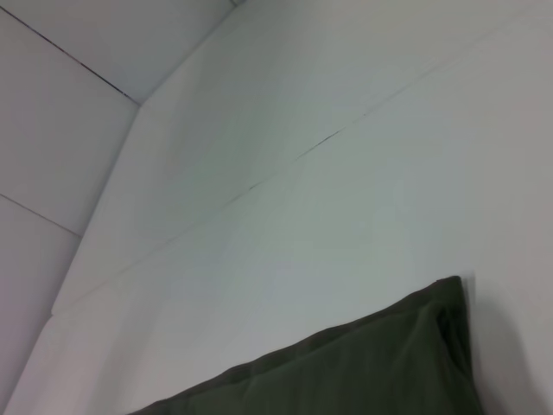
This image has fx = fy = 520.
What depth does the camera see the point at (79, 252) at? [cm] 106.2
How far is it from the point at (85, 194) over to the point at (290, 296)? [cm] 85.4
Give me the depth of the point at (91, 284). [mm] 885
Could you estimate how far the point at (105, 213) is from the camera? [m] 1.067
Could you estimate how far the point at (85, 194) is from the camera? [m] 1.160
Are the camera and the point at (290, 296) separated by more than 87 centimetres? No.
